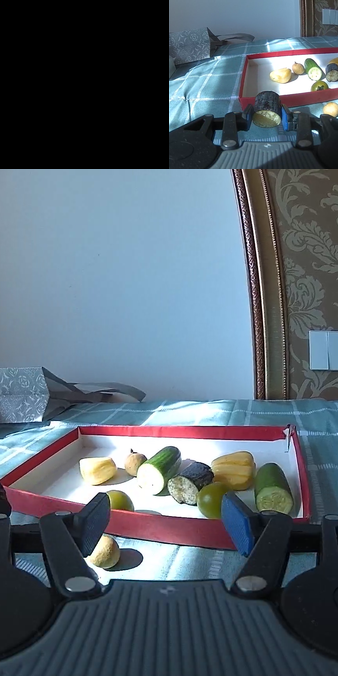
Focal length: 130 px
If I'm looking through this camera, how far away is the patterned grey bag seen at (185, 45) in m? The camera sees the patterned grey bag seen at (185, 45) at a depth of 0.438 metres.
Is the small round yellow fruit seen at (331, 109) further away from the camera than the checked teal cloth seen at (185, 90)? No
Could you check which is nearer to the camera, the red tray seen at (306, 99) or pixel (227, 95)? Comparing the red tray seen at (306, 99) with pixel (227, 95), the nearer to the camera is the red tray seen at (306, 99).
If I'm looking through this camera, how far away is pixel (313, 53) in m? Pixel (313, 53) lies at roughly 0.351 metres from the camera.
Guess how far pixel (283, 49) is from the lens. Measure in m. Seen from the camera, pixel (283, 49) lies at a depth of 0.448 metres.
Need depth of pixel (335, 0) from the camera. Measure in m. From the lens, pixel (335, 0) is about 0.481 metres away.
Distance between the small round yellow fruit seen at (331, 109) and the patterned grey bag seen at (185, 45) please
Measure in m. The distance from the small round yellow fruit seen at (331, 109) to the patterned grey bag seen at (185, 45) is 0.511 metres.
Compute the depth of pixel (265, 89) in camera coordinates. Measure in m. The distance from the camera to pixel (265, 89) comes out to 0.270 metres.
